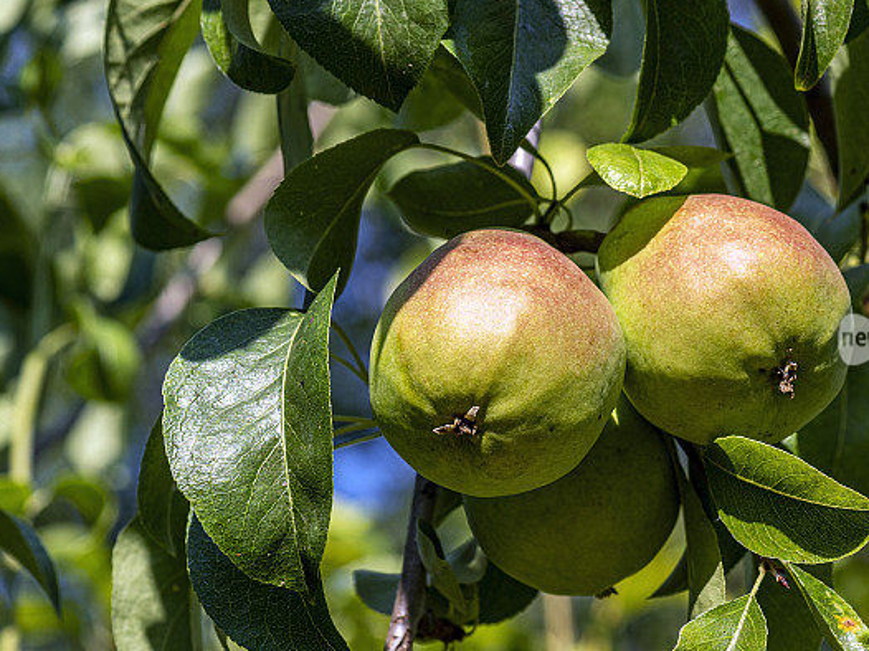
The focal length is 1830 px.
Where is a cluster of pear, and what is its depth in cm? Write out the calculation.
Pixel: (572, 356)
Edge pixels: (400, 455), (840, 273)
Apparent span = sqrt((840 - 400)**2 + (455 - 273)**2) = 476 px
Actual span ~ 12.8 cm
Distance from the camera = focal length * actual span / apparent span = 1830 * 12.8 / 476 = 49.2 cm
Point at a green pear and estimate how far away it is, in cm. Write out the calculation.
Pixel: (496, 365)
Edge pixels: (450, 488), (539, 240)
Apparent span = sqrt((539 - 450)**2 + (488 - 240)**2) = 263 px
Actual span ~ 6.8 cm
Distance from the camera = focal length * actual span / apparent span = 1830 * 6.8 / 263 = 47.3 cm
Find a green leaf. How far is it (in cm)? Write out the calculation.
Pixel: (258, 437)
Edge pixels: (248, 311), (265, 582)
Apparent span = sqrt((265 - 248)**2 + (582 - 311)**2) = 272 px
Actual span ~ 6.8 cm
Distance from the camera = focal length * actual span / apparent span = 1830 * 6.8 / 272 = 45.8 cm
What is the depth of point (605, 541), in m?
0.522
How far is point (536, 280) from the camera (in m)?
0.478
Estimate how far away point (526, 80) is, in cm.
49.0
